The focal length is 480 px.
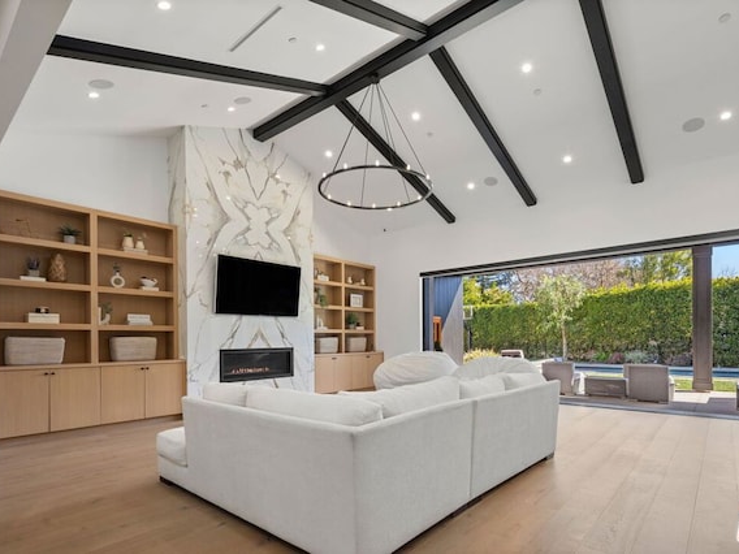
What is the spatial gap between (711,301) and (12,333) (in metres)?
10.7

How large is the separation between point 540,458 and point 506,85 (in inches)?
173

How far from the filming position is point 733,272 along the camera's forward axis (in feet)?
29.5

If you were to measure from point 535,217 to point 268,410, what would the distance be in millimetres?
6467

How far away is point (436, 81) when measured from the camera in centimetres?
613

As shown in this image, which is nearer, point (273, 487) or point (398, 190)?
point (273, 487)

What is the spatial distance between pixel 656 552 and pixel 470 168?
6169 millimetres

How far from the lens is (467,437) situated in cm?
311

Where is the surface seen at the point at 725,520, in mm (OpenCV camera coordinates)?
(2197, 1506, 2873)

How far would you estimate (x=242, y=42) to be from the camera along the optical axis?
15.9 feet

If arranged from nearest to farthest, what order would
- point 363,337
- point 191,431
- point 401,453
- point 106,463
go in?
point 401,453
point 191,431
point 106,463
point 363,337

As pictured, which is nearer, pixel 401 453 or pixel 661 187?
pixel 401 453

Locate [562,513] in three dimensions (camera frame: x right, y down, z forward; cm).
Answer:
(124, 152, 302)

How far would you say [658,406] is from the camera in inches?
284

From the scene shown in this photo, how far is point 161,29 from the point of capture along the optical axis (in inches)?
174

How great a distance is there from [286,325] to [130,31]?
191 inches

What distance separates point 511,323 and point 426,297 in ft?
12.4

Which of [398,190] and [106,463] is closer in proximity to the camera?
[106,463]

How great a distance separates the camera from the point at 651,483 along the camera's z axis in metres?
3.57

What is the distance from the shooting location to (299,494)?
2.52m

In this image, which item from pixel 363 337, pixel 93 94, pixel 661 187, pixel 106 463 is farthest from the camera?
pixel 363 337

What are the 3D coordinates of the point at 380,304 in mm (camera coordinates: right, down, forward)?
(249, 614, 10450)

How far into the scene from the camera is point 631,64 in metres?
5.26
